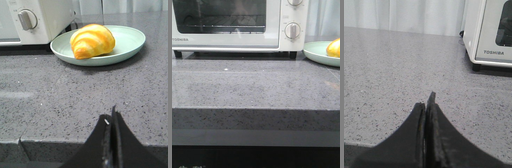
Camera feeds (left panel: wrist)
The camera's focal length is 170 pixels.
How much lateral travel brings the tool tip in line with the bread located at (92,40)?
2.9 cm left.
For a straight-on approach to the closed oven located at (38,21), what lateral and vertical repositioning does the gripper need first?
13.8 cm left and 5.9 cm up, roughly.
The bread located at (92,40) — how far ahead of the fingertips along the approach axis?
Still 18.8 cm.
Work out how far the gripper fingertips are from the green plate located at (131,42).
About 29.7 cm.
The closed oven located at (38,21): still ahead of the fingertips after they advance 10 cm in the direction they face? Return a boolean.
True
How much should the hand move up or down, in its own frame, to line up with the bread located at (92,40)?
Approximately 3.2 cm up.
